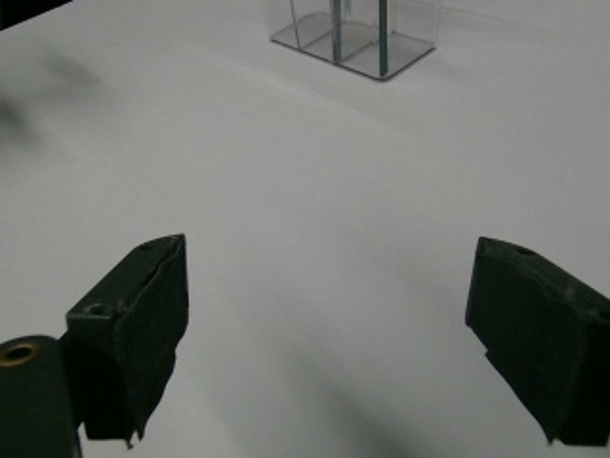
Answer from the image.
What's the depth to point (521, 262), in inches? 3.3 inches
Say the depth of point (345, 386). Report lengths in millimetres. 150 millimetres
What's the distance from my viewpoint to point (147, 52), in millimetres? 378 millimetres
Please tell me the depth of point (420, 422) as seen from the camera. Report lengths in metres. 0.138 metres
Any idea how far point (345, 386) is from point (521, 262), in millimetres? 88 millimetres
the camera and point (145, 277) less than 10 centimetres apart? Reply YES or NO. YES
